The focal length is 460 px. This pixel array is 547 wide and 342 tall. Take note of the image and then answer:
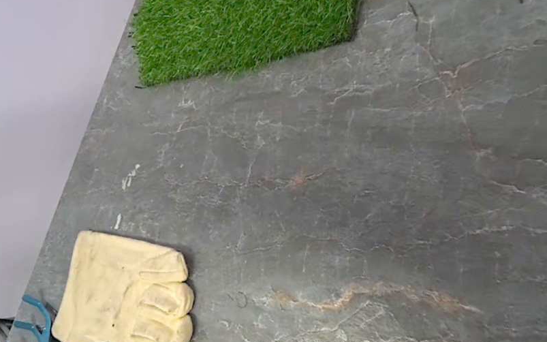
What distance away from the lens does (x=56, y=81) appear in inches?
27.21

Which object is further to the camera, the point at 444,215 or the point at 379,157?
the point at 379,157

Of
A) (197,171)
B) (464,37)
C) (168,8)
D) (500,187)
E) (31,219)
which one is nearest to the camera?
(500,187)

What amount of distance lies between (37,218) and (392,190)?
0.57 meters

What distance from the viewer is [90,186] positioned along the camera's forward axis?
0.62 meters

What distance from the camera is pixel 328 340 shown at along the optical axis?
1.125ft

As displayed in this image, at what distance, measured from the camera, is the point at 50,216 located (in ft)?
2.31

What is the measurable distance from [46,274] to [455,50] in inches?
22.27

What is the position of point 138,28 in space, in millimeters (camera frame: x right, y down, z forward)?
(-168, -162, 597)

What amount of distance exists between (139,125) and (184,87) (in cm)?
8.1

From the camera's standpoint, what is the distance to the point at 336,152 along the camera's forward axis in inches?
15.63

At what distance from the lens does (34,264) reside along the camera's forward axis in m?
0.70

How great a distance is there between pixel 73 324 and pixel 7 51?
1.180 ft

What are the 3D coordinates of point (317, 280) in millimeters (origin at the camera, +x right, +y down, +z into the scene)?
(36, 84, 367)

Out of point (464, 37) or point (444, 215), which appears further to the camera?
point (464, 37)

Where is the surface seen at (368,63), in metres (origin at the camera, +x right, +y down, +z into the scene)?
(0.082, -0.084, 0.406)

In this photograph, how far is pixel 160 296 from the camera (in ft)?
1.49

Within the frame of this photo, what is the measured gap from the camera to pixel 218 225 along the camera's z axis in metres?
0.45

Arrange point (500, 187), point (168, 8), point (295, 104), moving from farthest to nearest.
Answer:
point (168, 8), point (295, 104), point (500, 187)

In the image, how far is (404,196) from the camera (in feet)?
1.14

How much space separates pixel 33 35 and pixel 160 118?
0.808 feet

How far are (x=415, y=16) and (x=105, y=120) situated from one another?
0.43 metres

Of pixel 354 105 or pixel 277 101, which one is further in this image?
pixel 277 101
